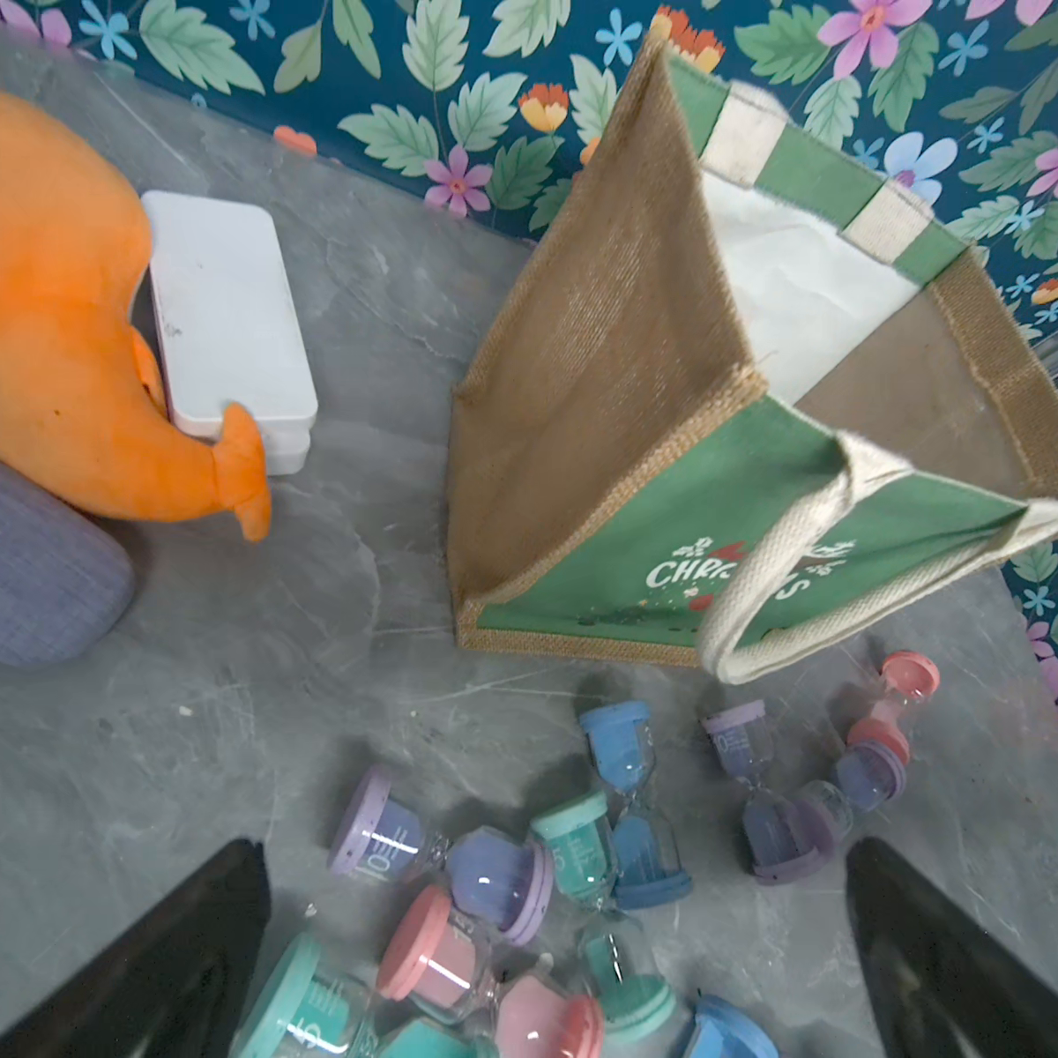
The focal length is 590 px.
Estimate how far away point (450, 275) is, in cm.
47.5
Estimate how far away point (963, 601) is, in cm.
64.6
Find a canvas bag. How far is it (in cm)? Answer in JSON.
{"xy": [767, 431], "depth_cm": 19.1}
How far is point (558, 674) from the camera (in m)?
0.377
